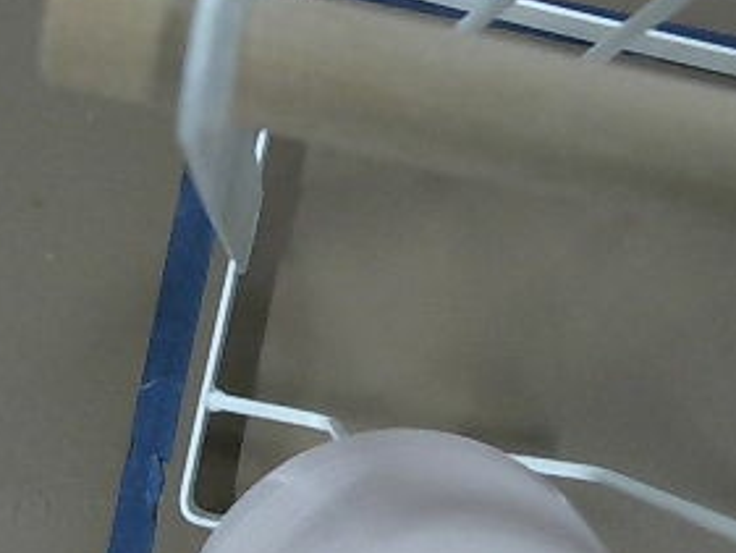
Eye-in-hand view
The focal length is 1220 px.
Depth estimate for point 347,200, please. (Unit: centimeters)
about 28.0 cm
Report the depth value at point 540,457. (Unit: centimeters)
about 27.9 cm
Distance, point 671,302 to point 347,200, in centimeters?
about 7.9 cm
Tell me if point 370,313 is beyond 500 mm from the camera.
no
